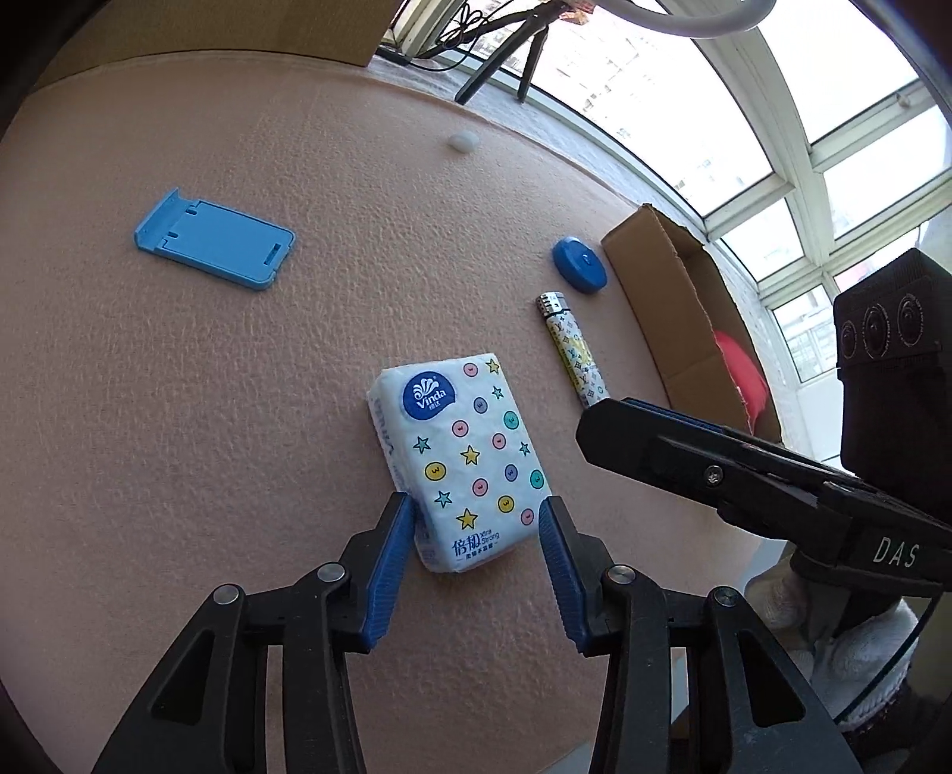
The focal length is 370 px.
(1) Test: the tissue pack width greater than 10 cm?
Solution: No.
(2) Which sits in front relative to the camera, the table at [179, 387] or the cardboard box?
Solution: The table.
